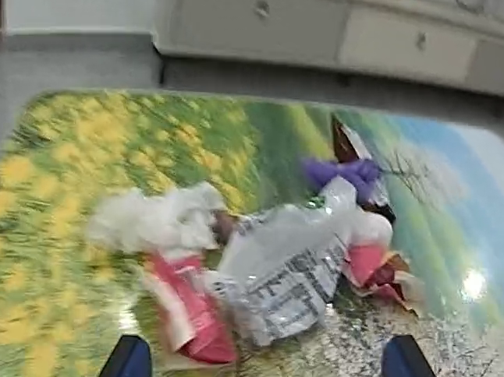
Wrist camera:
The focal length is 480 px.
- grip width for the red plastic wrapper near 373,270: 0.03 m
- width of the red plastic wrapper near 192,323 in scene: 0.03 m
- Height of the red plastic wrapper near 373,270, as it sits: 0.03 m
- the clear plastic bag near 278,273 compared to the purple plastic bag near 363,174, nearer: the clear plastic bag
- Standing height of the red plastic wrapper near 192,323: 0.03 m
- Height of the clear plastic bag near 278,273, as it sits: 0.05 m
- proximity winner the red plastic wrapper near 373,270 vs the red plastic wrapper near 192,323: the red plastic wrapper near 192,323
